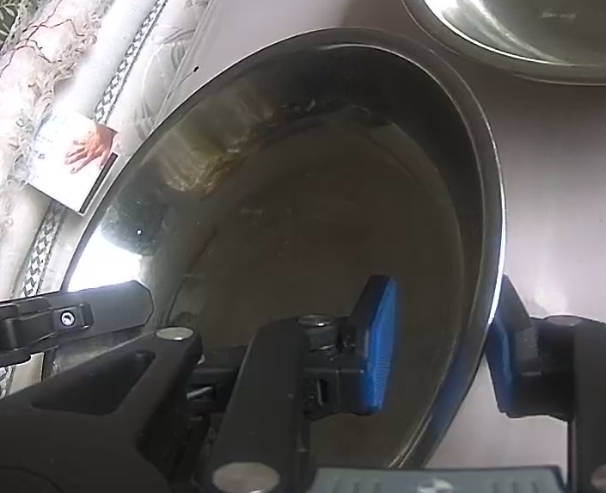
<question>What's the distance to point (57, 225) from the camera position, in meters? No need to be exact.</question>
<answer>0.44 meters</answer>
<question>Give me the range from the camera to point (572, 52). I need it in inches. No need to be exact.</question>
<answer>7 inches</answer>
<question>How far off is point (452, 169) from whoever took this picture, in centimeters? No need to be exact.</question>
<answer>16 centimeters</answer>
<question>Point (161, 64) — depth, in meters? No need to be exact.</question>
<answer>0.51 meters</answer>
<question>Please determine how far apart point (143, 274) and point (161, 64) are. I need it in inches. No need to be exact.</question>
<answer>13 inches</answer>
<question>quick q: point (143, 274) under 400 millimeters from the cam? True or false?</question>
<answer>true</answer>
